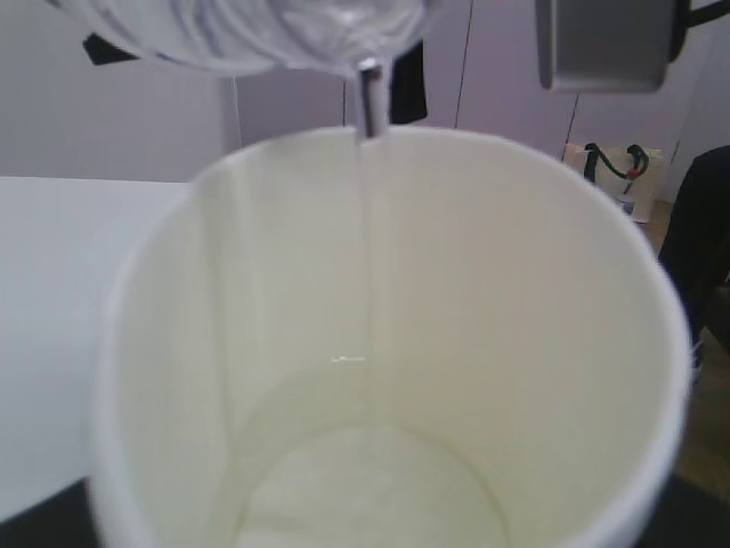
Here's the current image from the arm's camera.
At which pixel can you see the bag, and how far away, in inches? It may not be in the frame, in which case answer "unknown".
610,171, 81.4 inches
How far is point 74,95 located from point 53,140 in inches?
3.7 inches.
